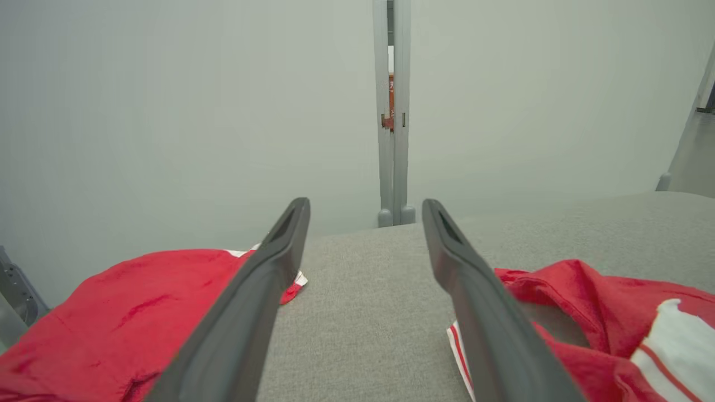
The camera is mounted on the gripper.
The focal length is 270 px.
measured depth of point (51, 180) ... 58 centimetres.
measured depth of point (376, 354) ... 24 centimetres.
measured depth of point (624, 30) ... 65 centimetres.
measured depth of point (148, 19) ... 50 centimetres.
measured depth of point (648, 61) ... 69 centimetres.
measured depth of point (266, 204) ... 69 centimetres.
